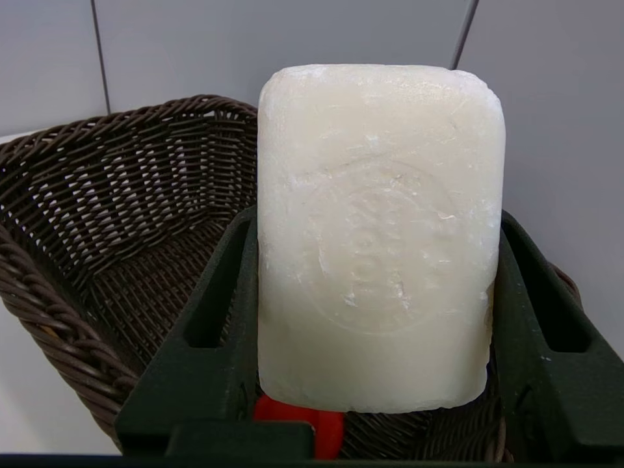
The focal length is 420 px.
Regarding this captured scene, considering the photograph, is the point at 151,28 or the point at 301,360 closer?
the point at 301,360

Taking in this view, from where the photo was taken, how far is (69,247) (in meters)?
0.315

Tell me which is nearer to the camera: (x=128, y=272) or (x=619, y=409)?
(x=619, y=409)

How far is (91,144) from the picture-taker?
30.9 cm

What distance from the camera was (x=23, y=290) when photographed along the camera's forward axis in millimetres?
188

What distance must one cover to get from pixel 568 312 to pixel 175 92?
1.317 feet

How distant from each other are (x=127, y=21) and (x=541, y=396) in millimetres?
469

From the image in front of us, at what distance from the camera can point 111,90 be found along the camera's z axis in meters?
0.476

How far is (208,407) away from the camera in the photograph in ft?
0.239

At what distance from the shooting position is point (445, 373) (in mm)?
107

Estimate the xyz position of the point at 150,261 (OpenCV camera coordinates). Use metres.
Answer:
(-0.130, 0.022, 0.348)

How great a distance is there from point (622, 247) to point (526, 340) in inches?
6.37

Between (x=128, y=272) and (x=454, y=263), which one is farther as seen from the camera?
(x=128, y=272)

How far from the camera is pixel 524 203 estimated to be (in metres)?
0.232

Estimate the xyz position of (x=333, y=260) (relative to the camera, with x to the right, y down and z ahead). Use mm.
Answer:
(5, 7, 107)

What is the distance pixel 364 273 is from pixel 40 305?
15.2 cm

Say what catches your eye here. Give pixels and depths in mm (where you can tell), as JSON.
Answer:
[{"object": "soap", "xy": [380, 234], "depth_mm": 105}, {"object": "basket", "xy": [43, 214]}]

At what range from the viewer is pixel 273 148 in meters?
0.109
